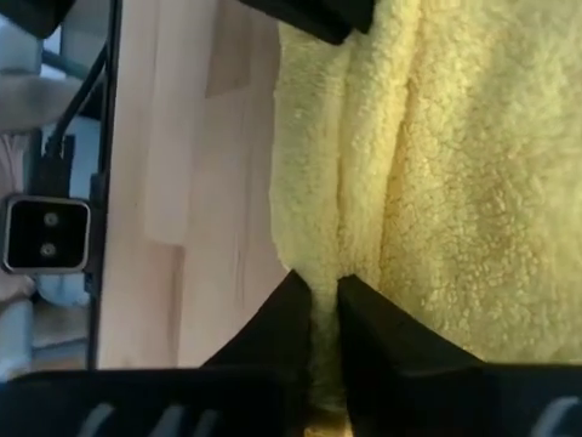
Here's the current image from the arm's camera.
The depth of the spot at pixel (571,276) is 0.082 m.
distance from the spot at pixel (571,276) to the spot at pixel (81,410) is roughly 0.090 m
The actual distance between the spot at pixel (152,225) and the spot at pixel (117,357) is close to 0.087 m.
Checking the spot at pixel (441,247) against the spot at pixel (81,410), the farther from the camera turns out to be the spot at pixel (441,247).
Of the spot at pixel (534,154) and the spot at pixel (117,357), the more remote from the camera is the spot at pixel (117,357).
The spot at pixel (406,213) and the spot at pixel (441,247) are 0.012 m apart.
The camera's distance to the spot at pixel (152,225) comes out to 0.202 m.
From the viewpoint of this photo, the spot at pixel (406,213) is 0.103 m away.
